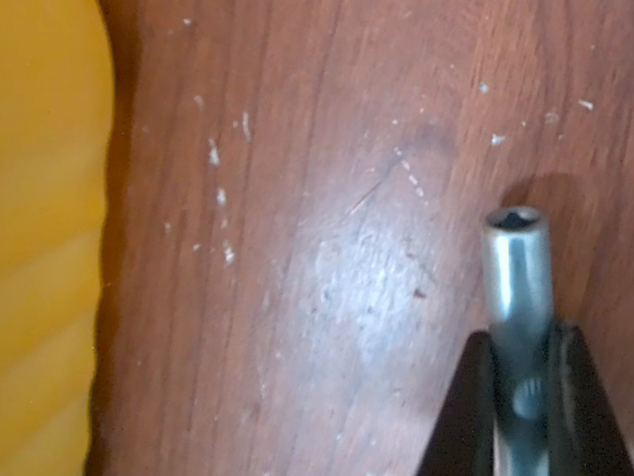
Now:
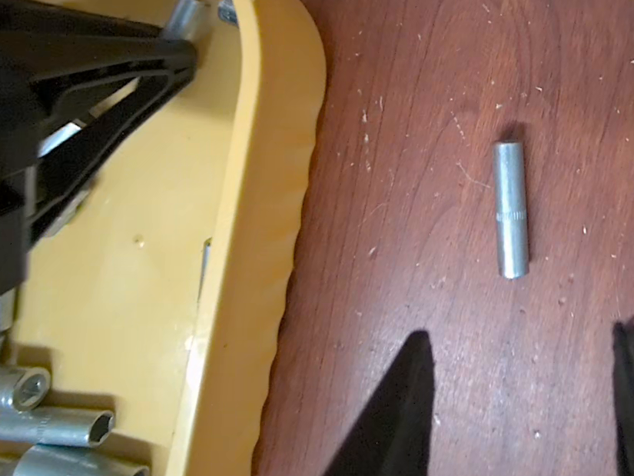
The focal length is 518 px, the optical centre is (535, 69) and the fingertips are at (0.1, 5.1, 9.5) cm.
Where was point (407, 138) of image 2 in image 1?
[307, 200]
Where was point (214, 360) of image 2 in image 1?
out of view
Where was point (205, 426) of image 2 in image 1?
out of view
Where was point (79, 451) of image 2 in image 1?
out of view
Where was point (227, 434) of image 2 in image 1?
out of view
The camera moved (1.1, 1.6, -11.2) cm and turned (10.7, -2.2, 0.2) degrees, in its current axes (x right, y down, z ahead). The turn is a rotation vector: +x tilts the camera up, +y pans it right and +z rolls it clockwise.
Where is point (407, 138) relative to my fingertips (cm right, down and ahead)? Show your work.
Same point in image 1: (307, 200)
Lens distortion: small
Without the rotation = (307, 200) rotated by (-10.7, 2.2, -0.2) degrees = (317, 307)
Shift in y = 307 - 138 = 169 px
Pixels from centre = 307 - 69 = 238 px
Depth = (focal length * move down - pixels from centre * move ahead) / shift = (518 * 1.6 - 238 * (-11.2)) / 169 = (828.8 - (-2665.6)) / 169 = 3494.4 / 169 = 20.7 cm
Right of the camera ~ -5.1 cm
Down from the camera ~ 2.6 cm
From the fingertips = (right, down, depth) - fingertips = (-5.1, 2.6, 20.7) - (0.1, 5.1, 9.5) = (-5.2, -2.5, 11.2) cm
Between the fingers? no
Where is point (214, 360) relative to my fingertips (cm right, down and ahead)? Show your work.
Same point in image 1: out of view, so can't triangulate
Depth ~ 15.0 cm
Right of the camera ~ -9.3 cm
Down from the camera ~ 7.9 cm
From the fingertips = (right, down, depth) - fingertips = (-9.3, 7.9, 15.0) - (0.1, 5.1, 9.5) = (-9.4, 2.8, 5.5) cm
Between the fingers? no
